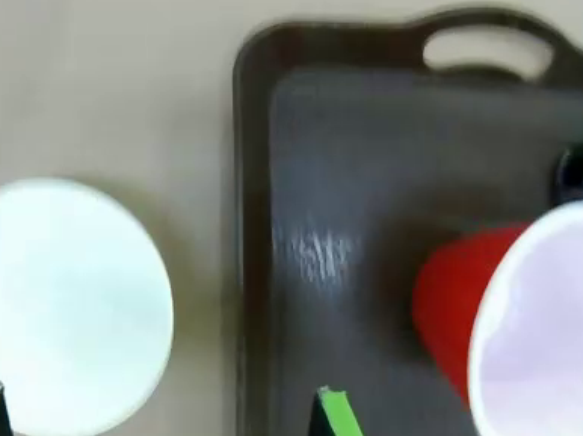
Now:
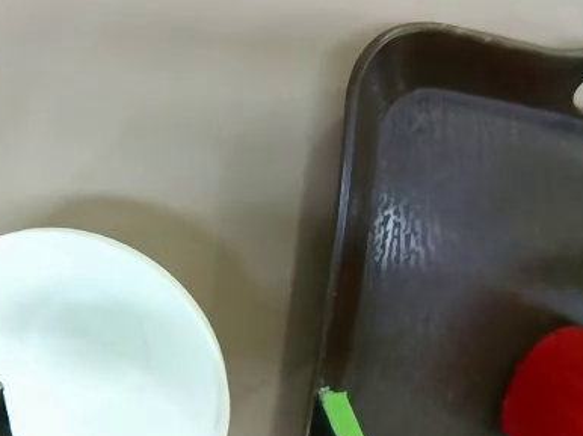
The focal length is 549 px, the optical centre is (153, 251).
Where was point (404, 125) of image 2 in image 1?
[289, 98]
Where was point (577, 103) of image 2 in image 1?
[427, 61]
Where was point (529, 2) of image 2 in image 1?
out of view
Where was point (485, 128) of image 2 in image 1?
[354, 92]
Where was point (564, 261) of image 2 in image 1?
[440, 185]
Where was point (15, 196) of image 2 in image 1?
[14, 182]
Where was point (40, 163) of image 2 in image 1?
[30, 156]
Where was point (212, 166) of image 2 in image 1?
[153, 144]
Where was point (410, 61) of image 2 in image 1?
[282, 50]
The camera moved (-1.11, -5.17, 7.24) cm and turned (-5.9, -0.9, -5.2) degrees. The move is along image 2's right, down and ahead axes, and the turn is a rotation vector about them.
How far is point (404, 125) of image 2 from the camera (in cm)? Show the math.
Match in image 1: (289, 98)
Lens distortion: too large to triangulate
Estimated depth ~ 18.5 cm
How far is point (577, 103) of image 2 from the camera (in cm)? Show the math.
Match in image 1: (427, 61)
Lens distortion: too large to triangulate
Estimated depth ~ 17.0 cm
